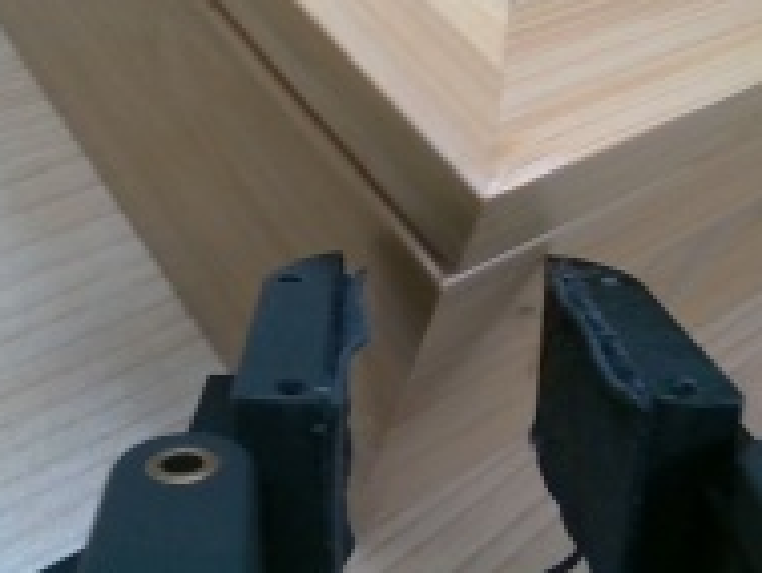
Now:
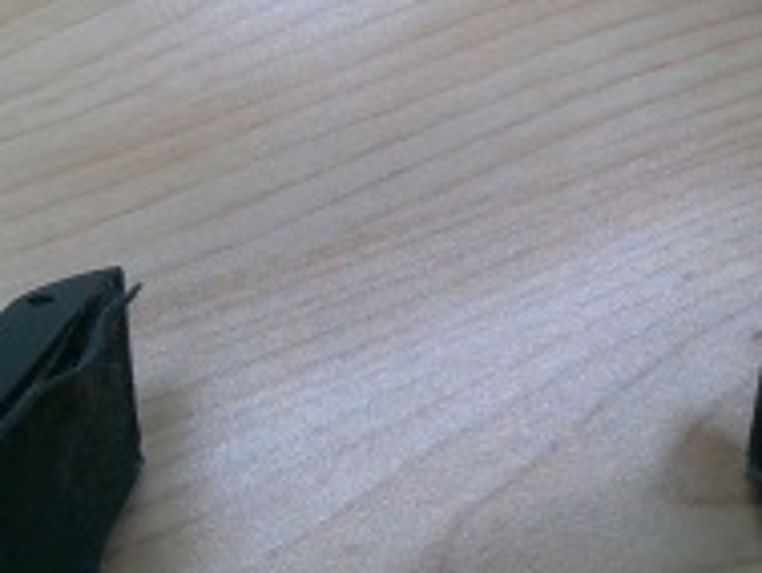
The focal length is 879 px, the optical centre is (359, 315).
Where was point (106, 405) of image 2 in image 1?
on the gripper
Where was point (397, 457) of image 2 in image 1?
out of view
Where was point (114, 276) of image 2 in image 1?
on the gripper
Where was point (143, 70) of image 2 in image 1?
out of view
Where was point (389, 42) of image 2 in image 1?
out of view
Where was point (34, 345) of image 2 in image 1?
on the gripper
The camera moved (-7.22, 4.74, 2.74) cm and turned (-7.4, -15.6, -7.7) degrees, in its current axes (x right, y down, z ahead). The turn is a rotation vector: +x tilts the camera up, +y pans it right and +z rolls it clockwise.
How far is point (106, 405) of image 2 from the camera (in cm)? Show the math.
Same point in image 1: it moves with the camera, so can't triangulate
Depth by eye ~ 8.1 cm
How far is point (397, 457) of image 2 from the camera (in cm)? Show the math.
Same point in image 1: out of view, so can't triangulate
Depth by eye ~ 10.3 cm
